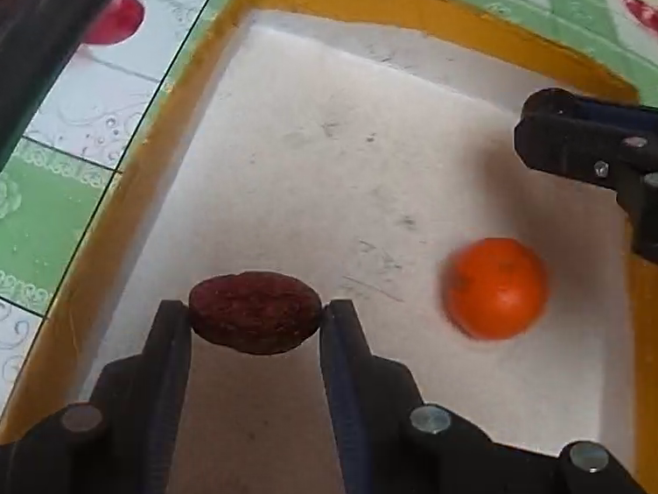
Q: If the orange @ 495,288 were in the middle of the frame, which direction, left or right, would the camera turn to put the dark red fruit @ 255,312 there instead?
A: left
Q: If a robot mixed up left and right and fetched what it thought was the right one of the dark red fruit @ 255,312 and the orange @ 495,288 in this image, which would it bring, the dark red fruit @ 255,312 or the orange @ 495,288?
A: the dark red fruit
